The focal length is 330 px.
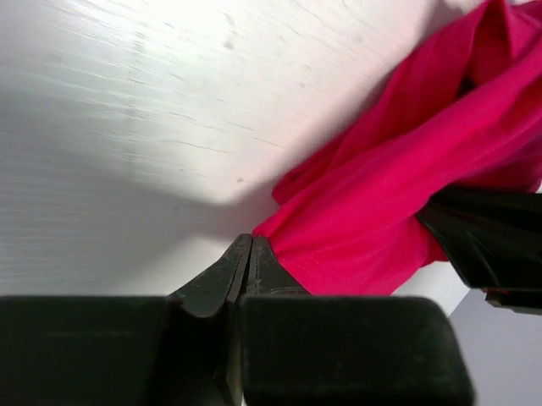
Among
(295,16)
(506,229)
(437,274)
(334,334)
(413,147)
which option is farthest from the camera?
(437,274)

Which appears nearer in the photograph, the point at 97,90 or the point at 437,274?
the point at 97,90

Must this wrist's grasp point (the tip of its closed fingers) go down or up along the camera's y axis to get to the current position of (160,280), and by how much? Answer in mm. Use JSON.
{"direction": "down", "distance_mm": 21}

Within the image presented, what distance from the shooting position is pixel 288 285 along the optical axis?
0.290 feet

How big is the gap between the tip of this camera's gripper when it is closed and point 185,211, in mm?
35

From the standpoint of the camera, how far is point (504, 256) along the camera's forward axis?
0.22 m

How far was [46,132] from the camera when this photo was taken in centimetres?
10.7

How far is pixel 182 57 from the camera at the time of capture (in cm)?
11.8

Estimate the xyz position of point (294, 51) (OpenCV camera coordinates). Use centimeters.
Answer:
(1.3, -6.7, 14.2)

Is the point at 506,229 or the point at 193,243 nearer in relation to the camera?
the point at 193,243

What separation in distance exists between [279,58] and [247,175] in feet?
0.18

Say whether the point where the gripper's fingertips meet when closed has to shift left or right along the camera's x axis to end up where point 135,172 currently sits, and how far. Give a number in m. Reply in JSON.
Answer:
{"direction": "left", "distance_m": 0.046}

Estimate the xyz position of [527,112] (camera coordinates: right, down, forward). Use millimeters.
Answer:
(132, -47, 165)

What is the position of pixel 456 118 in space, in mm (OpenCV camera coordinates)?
(91, -42, 157)

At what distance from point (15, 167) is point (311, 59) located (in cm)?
12.3

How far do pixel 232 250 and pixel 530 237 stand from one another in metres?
0.19

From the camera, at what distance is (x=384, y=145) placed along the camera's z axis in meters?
0.16

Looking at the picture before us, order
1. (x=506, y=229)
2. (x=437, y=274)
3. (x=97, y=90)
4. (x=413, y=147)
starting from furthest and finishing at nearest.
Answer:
(x=437, y=274), (x=506, y=229), (x=413, y=147), (x=97, y=90)

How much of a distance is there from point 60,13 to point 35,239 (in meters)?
0.08

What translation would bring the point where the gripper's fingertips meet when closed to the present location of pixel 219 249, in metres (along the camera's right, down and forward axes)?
(-0.019, 0.007, 0.034)

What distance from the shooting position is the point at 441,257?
266 millimetres

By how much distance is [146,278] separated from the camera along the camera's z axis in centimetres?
16.4

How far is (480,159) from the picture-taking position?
0.19m

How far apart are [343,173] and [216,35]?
0.274 feet

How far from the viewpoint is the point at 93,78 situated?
10.6 cm

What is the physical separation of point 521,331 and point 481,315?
0.233ft

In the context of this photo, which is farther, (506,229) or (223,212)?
(506,229)
